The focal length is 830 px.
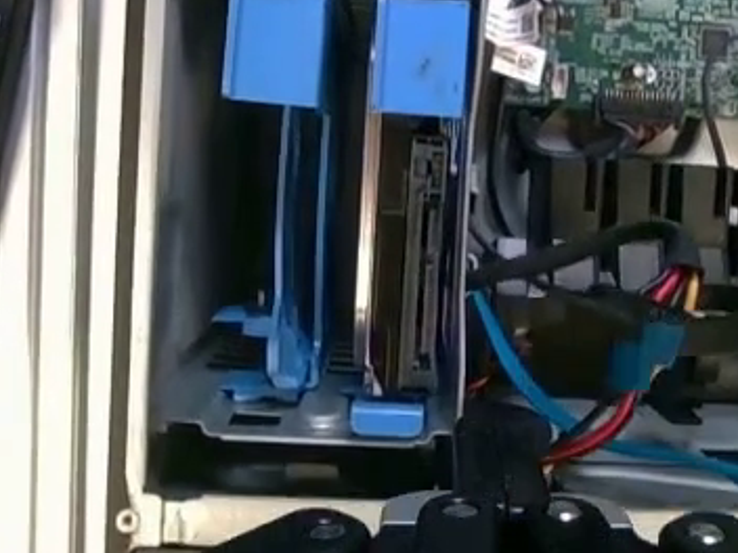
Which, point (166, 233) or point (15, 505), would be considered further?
point (15, 505)

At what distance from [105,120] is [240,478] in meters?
0.200

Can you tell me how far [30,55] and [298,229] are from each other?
0.188m

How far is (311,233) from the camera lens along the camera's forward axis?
22.6 cm

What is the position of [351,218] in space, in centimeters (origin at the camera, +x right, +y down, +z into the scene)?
(-0.5, -1.6, 22.7)

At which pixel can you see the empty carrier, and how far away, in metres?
(275, 42), 0.183 metres

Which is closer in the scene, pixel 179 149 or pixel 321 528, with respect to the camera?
pixel 321 528

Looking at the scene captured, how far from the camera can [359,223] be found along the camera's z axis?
0.663 feet

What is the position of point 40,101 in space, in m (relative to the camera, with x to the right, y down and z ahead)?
(-0.135, -0.073, 0.345)

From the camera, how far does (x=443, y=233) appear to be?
195 mm

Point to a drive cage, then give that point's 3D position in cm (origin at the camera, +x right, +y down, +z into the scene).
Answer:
(248, 74), at (-2.7, -4.5, 18.4)

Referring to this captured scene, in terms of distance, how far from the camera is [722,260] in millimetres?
251

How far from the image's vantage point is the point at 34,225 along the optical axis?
35.3 cm

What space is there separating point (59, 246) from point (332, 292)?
6.53 inches

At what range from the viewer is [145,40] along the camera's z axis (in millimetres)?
171

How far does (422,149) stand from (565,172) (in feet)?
0.243

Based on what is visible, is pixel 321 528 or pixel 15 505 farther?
pixel 15 505

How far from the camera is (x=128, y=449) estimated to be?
7.17 inches

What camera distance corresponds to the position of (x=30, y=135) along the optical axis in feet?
1.140
